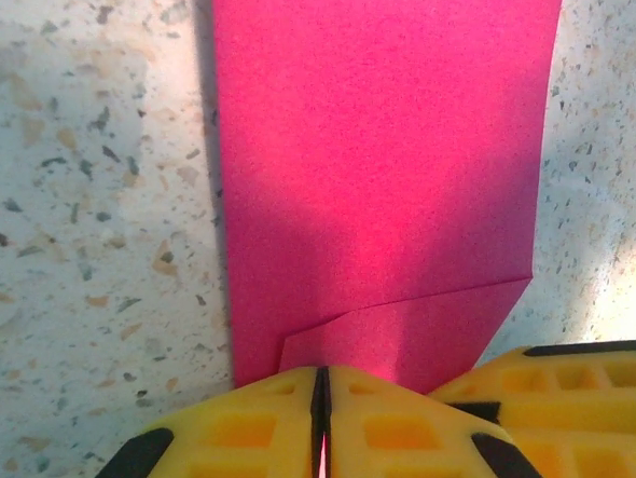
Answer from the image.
Input: What depth would a depth sensor at the camera report for point [437, 429]?
A. 6.4 cm
B. 13.8 cm
Output: A
Input: Where along the depth axis is point [397, 332], counting from the camera?
A. 14.8 cm
B. 10.4 cm
C. 5.1 cm
D. 7.3 cm
Output: B
Input: Any idea how far point [632, 328] is from point [280, 101]?
A. 20.0 cm
B. 13.8 cm
Output: A
Input: How far away from the viewer does point [632, 328] sit?
A. 28.7 cm
B. 19.0 cm
C. 12.5 cm
Output: B
Input: I'm trying to tell which is farther from the camera, point [548, 140] or point [280, 101].
A. point [280, 101]
B. point [548, 140]
Output: B
Input: Point [171, 98] vs point [542, 297], which is nearer the lens?
A. point [542, 297]
B. point [171, 98]
Output: B
